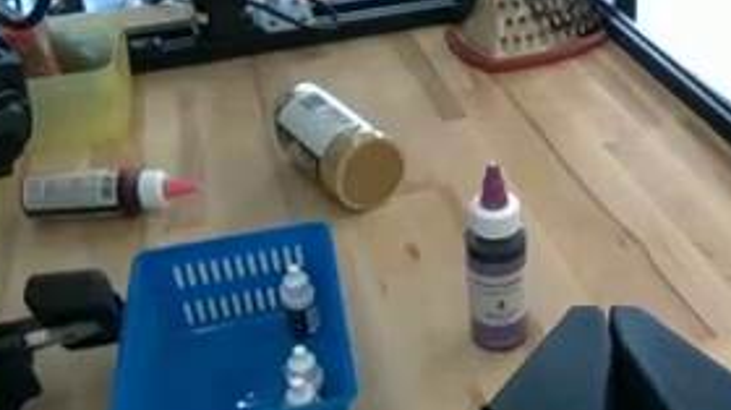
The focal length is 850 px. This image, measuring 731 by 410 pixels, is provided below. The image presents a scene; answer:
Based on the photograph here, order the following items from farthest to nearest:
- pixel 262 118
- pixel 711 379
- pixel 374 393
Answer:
pixel 262 118, pixel 374 393, pixel 711 379

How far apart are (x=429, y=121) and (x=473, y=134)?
0.149 feet

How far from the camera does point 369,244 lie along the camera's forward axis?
0.60m

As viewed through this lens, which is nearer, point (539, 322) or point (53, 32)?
point (539, 322)

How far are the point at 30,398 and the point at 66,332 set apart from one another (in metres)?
0.04

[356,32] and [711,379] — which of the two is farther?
[356,32]

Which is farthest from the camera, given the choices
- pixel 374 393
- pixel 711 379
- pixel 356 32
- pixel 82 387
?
pixel 356 32

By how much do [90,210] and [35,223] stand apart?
47 millimetres

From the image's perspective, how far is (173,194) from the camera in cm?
66.0

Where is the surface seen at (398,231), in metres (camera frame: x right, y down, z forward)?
(0.025, 0.018, 0.613)

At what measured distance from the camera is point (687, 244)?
1.826 ft

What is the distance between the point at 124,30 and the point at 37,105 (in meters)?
0.19

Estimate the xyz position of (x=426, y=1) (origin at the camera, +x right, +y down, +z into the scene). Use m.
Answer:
(0.069, -0.222, 0.931)

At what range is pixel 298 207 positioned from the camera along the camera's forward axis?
0.65 metres

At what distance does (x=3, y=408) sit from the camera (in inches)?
18.77

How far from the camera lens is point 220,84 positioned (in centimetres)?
84.0

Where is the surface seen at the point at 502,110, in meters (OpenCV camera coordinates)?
(0.121, -0.082, 0.738)

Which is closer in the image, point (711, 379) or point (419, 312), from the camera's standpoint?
point (711, 379)

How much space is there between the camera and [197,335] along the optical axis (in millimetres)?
545

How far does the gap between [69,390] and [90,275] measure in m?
0.09

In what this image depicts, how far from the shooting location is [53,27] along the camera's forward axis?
2.760 ft

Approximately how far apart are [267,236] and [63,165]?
0.29 m

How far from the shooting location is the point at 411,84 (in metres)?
0.80
